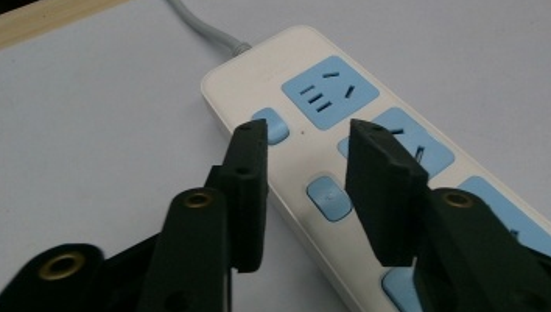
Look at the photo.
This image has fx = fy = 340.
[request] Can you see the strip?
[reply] yes
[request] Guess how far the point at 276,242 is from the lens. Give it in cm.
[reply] 15.1 centimeters
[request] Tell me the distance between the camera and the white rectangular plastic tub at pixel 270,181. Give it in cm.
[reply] I can't answer that: there isn't a white rectangular plastic tub in the photo.
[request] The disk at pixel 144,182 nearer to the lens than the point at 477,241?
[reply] No disk in view, so I can't say.
